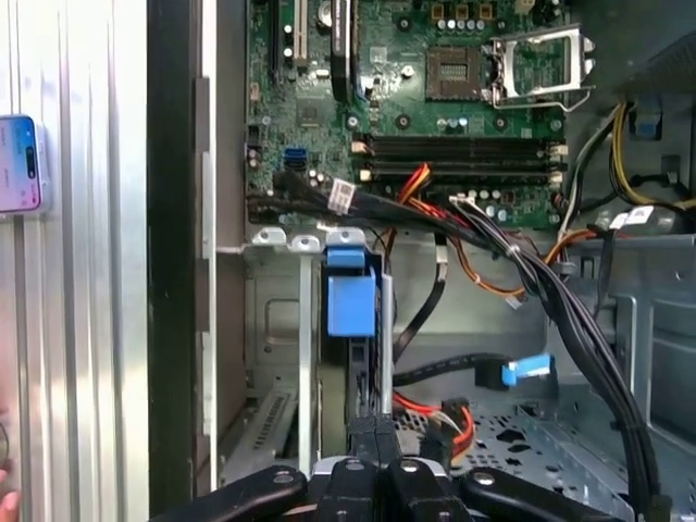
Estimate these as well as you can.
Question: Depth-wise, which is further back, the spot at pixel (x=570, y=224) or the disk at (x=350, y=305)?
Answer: The spot at pixel (x=570, y=224).

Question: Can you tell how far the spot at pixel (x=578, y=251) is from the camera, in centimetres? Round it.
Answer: 30 centimetres.

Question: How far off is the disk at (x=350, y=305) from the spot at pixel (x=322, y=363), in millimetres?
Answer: 31 millimetres.

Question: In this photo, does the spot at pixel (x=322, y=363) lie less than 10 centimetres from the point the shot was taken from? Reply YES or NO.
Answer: NO.

